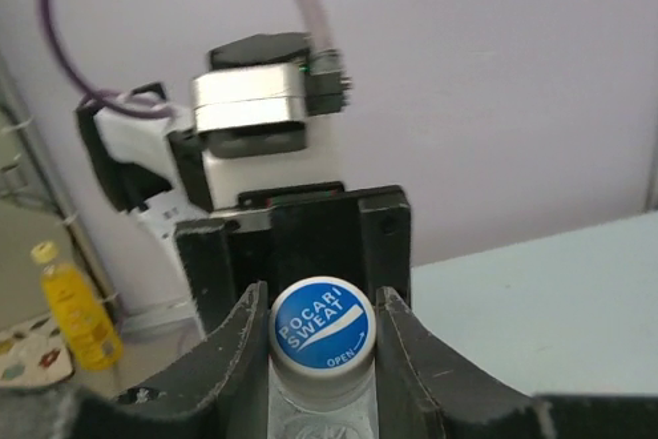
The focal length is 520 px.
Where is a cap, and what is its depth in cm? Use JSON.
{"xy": [43, 254], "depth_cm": 73.1}
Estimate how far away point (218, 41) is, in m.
0.728
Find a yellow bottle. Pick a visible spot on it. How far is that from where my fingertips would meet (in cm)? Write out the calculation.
Where the fingertips would meet: at (327, 294), depth ≈ 14.9 cm
Yellow bottle: at (81, 317), depth ≈ 78.1 cm
Forward = object depth - fingertip depth = 78.1 - 14.9 = 63.2 cm
Right of the fingertips ≈ -37.6 cm
Down from the fingertips ≈ 10.7 cm
Total distance = sqrt(forward^2 + right^2 + down^2) = sqrt(63.2^2 + (-37.6)^2 + 10.7^2) = 74.3 cm
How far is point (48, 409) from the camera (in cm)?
3.4
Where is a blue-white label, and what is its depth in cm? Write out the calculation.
Location: (323, 323)
Opposite edges: (281, 302), (362, 348)
Size in the image = sqrt((362 - 281)^2 + (348 - 302)^2) = 93 px
True size ≈ 2.4 cm
Depth = focal length * true size / size in the image = 520 * 2.4 / 93 = 13.4 cm
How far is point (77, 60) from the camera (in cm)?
71.4
